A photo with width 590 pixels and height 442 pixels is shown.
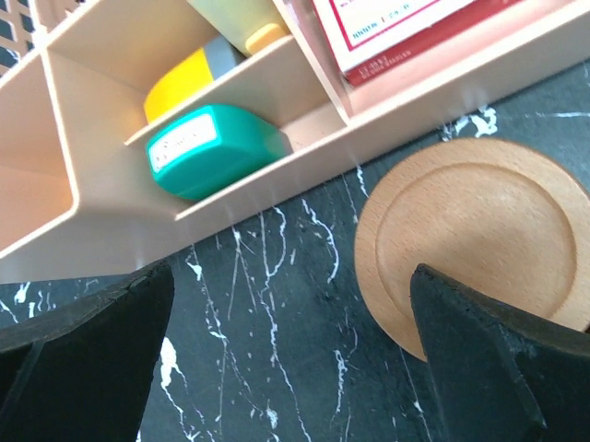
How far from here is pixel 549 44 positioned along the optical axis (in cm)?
12.4

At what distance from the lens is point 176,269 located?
219mm

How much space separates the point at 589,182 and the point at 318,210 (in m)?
0.10

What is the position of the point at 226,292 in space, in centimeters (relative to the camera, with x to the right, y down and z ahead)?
(-3.5, 3.7, 20.4)

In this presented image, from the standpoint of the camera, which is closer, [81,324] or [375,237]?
[81,324]

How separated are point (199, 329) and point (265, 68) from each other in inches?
5.42

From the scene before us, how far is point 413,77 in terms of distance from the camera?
0.462 feet

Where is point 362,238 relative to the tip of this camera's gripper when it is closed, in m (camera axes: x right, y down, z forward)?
(0.030, -0.012, 0.020)

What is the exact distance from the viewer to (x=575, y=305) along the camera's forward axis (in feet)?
0.44

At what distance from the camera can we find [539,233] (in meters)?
0.14

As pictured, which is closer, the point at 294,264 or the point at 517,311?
the point at 517,311

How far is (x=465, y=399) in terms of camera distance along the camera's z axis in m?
0.10

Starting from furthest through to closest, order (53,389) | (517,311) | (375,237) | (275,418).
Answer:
(275,418), (375,237), (517,311), (53,389)

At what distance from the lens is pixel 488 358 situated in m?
0.09

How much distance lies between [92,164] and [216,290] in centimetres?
9.4

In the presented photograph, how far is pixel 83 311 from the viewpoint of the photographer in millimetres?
96

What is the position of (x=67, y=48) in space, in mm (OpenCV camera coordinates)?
(-80, -61, 140)

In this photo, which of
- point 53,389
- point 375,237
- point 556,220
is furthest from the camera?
point 375,237

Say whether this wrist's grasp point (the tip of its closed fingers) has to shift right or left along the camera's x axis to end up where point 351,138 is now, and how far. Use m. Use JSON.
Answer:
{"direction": "right", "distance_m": 0.022}

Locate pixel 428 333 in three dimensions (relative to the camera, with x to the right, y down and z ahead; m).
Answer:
(0.044, 0.037, 0.131)

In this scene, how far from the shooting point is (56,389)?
0.08 metres

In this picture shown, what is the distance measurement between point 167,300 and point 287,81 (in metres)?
0.09

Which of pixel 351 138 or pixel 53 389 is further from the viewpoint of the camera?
pixel 351 138

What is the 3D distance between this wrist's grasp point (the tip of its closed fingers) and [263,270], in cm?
4.9

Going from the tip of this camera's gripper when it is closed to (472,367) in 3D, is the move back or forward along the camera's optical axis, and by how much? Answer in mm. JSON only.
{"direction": "back", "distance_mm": 51}

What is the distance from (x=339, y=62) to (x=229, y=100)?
0.138 feet

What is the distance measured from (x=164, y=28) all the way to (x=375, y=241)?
115mm
